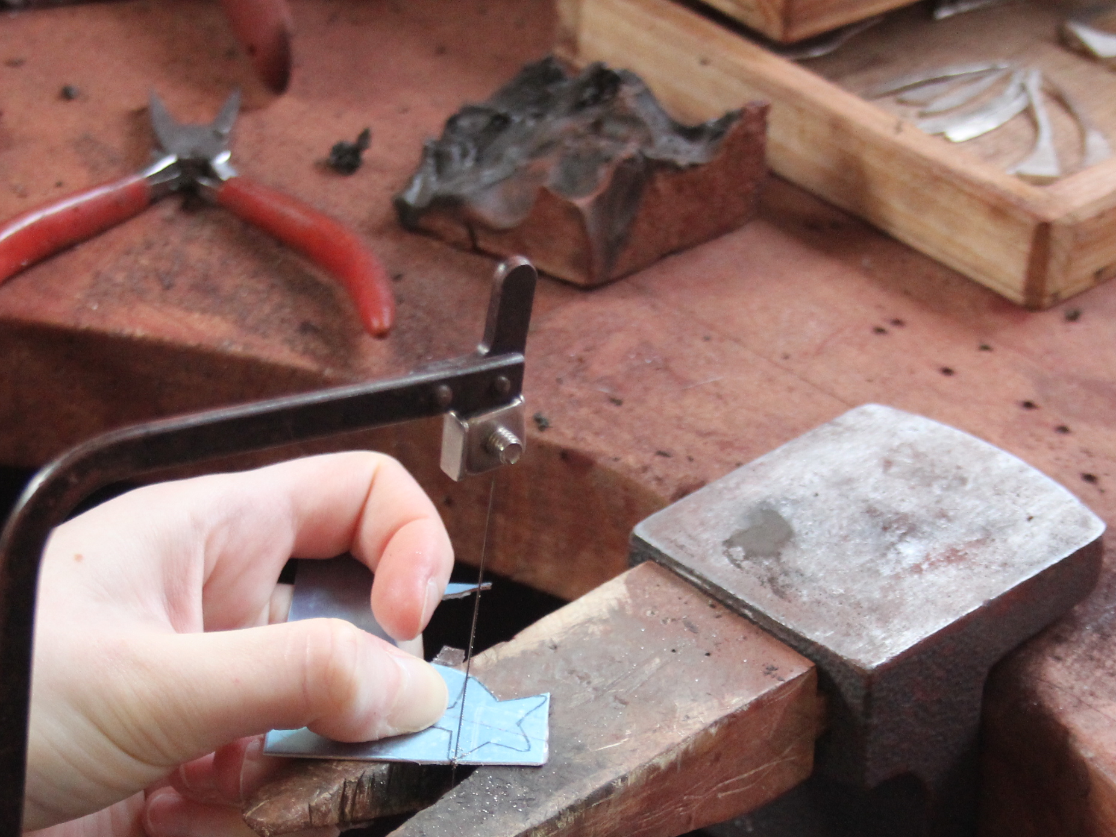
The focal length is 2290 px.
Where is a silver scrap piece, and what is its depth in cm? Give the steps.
Location: (445, 737)
Edge pixels: (266, 750), (546, 721)
Size in the image = √((546 - 266)² + (750 - 721)²) = 281 px
True size ≈ 5.4 cm
Distance = focal length × true size / size in the image = 2290 × 5.4 / 281 = 44.0 cm
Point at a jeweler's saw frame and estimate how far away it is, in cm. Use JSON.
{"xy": [9, 710], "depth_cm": 36.6}
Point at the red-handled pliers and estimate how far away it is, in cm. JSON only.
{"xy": [190, 179], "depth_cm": 62.5}
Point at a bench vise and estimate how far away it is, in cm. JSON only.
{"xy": [759, 698], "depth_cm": 44.5}
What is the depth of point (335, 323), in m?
0.58
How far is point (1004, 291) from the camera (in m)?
0.59
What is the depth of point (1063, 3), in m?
0.69
